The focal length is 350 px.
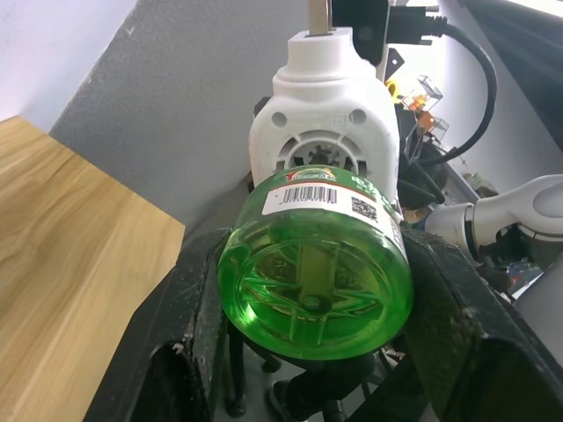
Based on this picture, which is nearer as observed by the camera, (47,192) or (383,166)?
(383,166)

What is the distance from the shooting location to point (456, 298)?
0.062 metres

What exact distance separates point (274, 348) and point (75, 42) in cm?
58.1

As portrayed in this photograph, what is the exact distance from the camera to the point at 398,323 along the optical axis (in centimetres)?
7.7

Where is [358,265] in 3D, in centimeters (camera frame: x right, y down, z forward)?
(1.6, 1.2, 7.3)

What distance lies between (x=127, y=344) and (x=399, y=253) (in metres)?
0.054

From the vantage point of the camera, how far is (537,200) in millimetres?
270

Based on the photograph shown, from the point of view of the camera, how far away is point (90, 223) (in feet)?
1.448

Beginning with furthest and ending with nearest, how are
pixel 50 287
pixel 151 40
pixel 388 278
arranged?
1. pixel 151 40
2. pixel 50 287
3. pixel 388 278

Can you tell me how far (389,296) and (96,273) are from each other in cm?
38.9

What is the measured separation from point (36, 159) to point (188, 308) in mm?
507

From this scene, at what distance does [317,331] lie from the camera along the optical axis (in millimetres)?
84

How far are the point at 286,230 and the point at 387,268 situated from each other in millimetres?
22

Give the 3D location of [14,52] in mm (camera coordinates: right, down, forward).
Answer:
(-280, -164, 371)

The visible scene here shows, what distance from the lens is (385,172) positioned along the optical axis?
0.116 m

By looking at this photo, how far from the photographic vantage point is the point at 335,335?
8.4cm

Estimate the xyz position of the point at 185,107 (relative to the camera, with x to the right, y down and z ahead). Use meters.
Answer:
(-0.201, -0.213, 0.745)

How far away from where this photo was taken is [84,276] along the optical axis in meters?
0.373

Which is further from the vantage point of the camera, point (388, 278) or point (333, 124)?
point (333, 124)

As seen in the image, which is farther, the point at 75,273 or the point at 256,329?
the point at 75,273

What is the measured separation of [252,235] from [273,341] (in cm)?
3.0

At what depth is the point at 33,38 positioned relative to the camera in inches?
15.14

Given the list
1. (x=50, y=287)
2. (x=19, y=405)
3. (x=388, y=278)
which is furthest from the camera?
(x=50, y=287)
